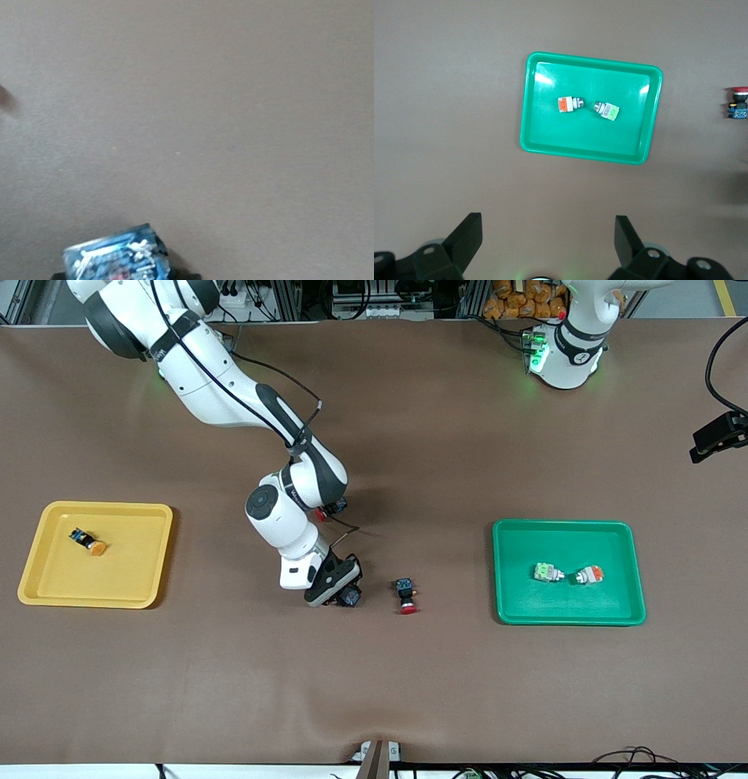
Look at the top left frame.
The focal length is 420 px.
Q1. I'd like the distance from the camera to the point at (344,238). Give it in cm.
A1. about 16.2cm

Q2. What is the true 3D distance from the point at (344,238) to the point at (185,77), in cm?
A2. about 9.5cm

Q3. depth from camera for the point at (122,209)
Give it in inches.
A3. about 6.8in

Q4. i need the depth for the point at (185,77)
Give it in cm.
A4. about 19.3cm

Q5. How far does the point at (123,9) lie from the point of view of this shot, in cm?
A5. about 21.0cm

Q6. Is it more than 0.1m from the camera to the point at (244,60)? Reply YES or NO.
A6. YES

